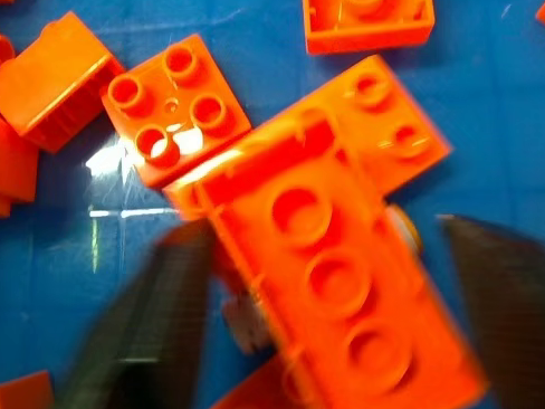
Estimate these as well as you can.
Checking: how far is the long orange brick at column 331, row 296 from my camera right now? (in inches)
Approx. 3.5 in

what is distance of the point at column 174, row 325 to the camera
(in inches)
Approx. 2.6 in

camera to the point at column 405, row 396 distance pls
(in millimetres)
Approx. 83 mm

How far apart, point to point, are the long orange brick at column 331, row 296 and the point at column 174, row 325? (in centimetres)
Approx. 3.4 cm

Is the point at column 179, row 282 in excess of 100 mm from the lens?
No

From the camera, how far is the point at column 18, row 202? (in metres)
Approx. 0.120 m

